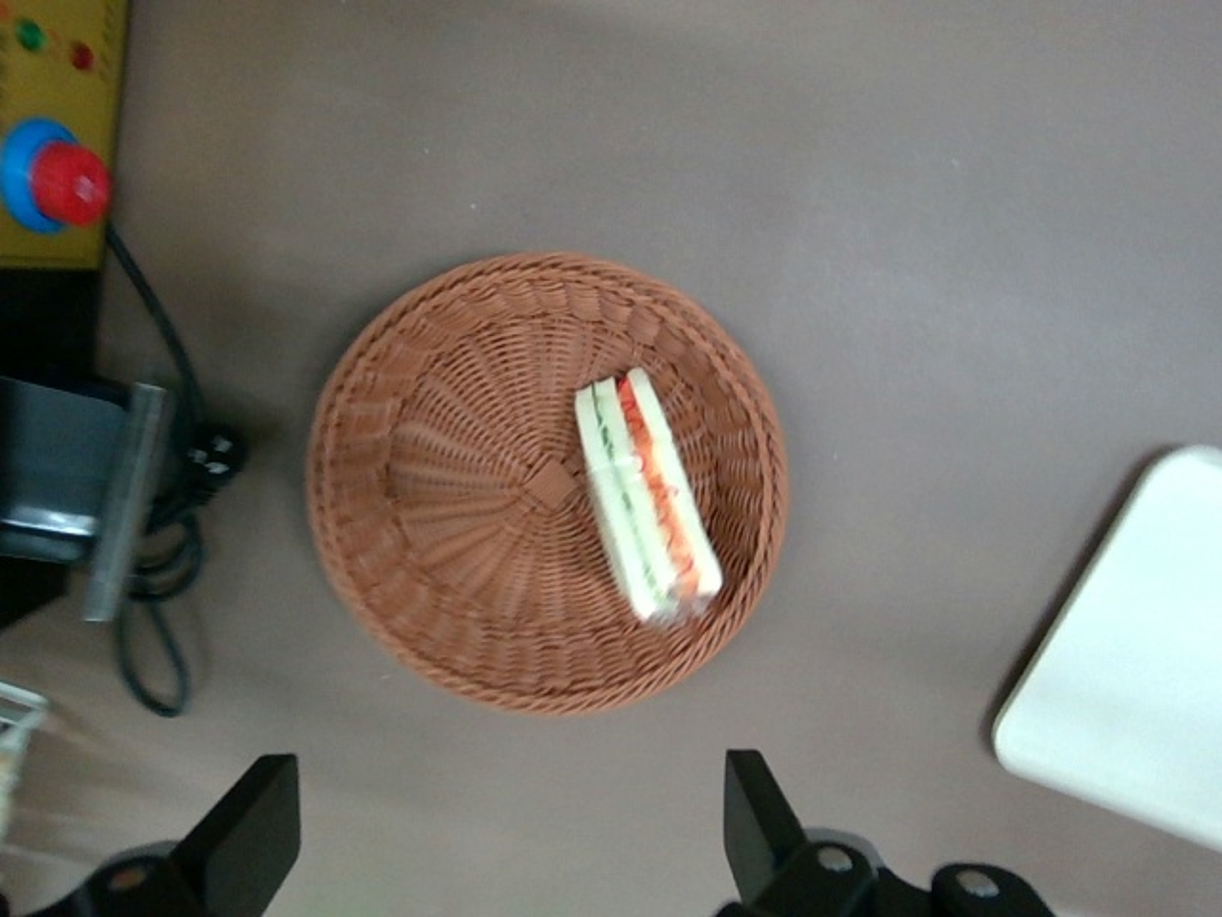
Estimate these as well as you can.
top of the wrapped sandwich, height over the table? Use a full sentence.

The top of the wrapped sandwich is 5.1 inches above the table.

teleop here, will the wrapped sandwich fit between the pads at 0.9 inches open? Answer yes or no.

no

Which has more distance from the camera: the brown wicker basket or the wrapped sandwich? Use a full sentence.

Comparing how far the wrapped sandwich and the brown wicker basket are from the camera, the farther is the brown wicker basket.

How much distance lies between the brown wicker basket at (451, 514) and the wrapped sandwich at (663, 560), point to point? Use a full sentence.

The Euclidean distance from the brown wicker basket at (451, 514) to the wrapped sandwich at (663, 560) measures 6.6 inches.

